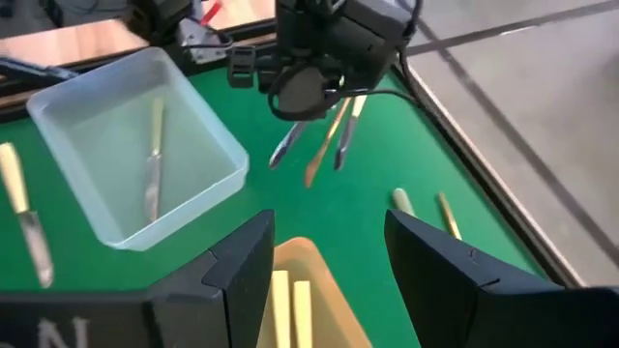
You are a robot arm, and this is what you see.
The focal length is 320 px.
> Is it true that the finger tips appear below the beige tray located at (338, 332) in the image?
no
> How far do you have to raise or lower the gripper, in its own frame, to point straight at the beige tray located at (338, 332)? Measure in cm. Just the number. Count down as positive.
24.4
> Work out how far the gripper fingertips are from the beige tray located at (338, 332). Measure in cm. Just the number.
30.3
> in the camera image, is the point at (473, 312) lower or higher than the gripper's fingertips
lower
